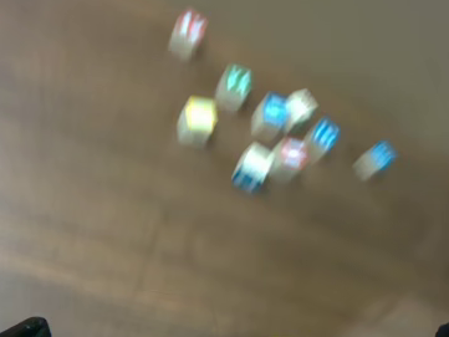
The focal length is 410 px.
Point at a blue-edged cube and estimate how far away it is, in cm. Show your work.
Pixel: (269, 120)
Endpoints: (260, 137), (280, 96)
Span in the image = sqrt((280 - 260)**2 + (137 - 96)**2) = 46 px
True span ~ 5.6 cm
Distance = focal length * true span / span in the image = 410 * 5.6 / 46 = 49.9 cm
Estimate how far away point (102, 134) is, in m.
0.399
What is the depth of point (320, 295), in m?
0.435
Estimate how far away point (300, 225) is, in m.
0.465
